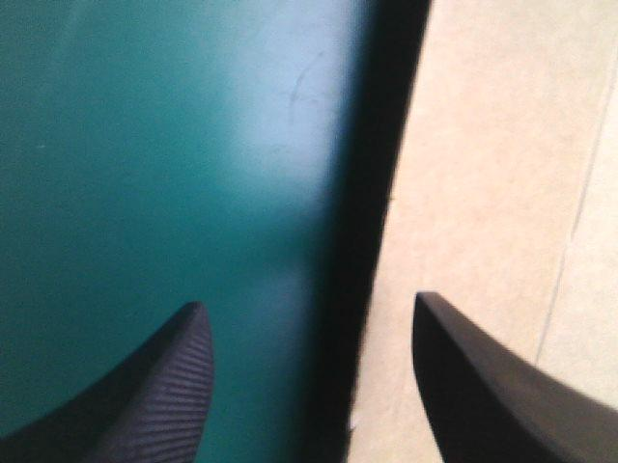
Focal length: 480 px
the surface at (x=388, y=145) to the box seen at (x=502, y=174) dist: 1.7 in
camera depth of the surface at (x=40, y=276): 6.2 in
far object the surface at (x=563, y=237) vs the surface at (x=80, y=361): the surface at (x=563, y=237)
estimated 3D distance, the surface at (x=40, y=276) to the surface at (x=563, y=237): 7.7 in
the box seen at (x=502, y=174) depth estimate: 6.9 in
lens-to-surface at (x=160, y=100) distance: 6.2 in
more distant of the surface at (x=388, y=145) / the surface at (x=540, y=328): the surface at (x=540, y=328)
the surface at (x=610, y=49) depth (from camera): 7.1 in
